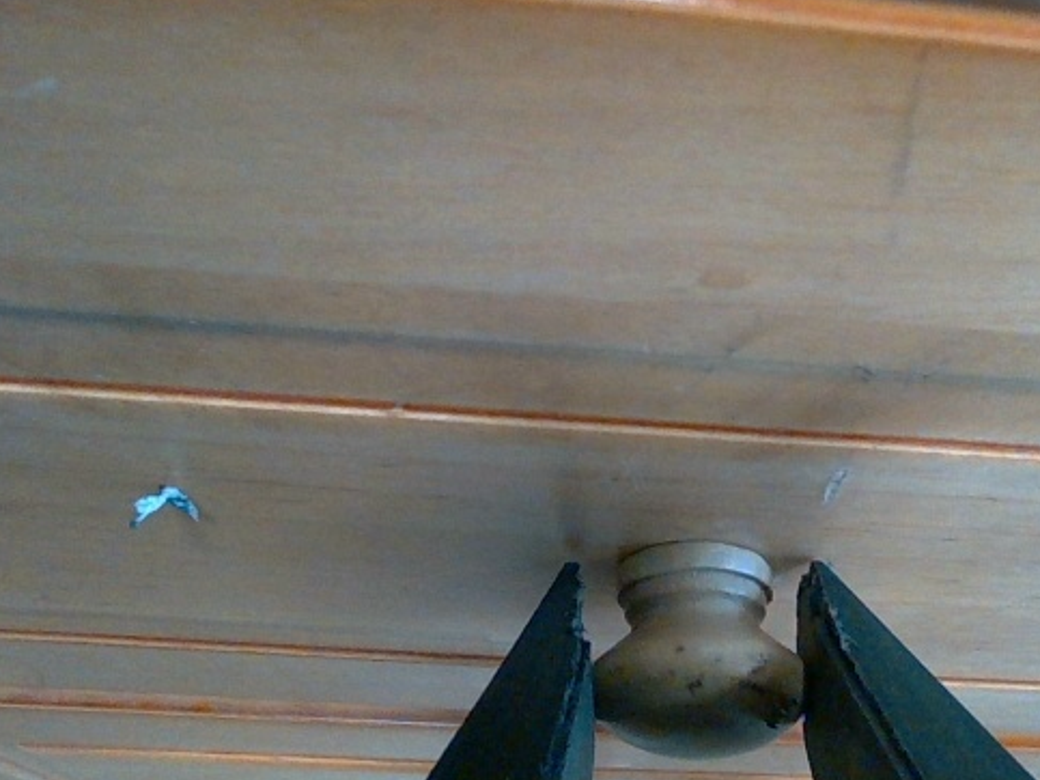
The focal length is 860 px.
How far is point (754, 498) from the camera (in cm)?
8.6
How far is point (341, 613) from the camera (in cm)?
11.3
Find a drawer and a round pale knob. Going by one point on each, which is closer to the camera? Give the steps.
Drawer: at (345, 298), depth ≈ 6.3 cm
Round pale knob: at (698, 653), depth ≈ 8.5 cm
Depths: 6.3 < 8.5
Closer to the camera: drawer
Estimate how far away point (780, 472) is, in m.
0.08
